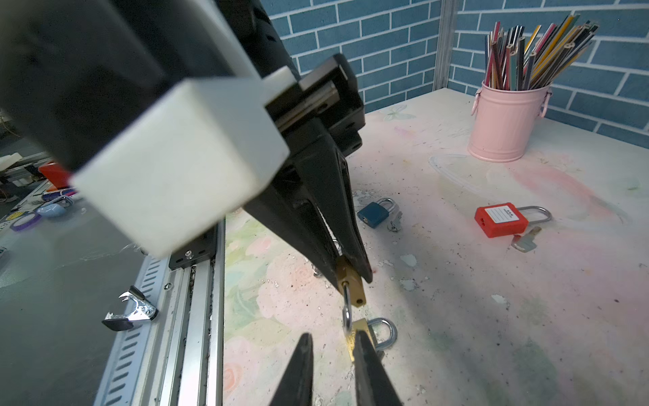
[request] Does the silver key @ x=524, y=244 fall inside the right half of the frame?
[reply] yes
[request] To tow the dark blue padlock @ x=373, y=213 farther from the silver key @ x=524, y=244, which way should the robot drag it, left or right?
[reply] left
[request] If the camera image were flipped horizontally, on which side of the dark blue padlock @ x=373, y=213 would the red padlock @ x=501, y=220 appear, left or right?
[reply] left
